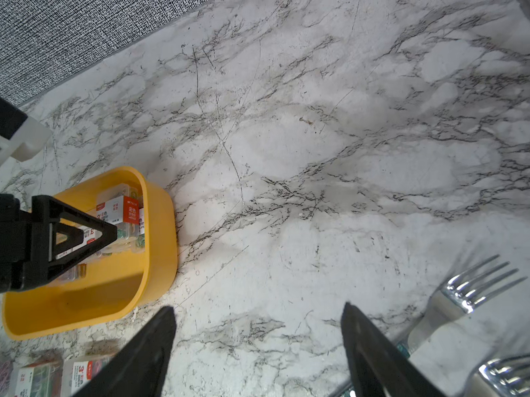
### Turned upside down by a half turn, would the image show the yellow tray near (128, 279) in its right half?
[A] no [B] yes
[B] yes

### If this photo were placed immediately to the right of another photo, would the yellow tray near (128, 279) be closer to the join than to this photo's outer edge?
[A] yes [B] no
[A] yes

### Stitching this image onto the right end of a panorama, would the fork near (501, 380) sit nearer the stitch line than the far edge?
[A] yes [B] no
[B] no

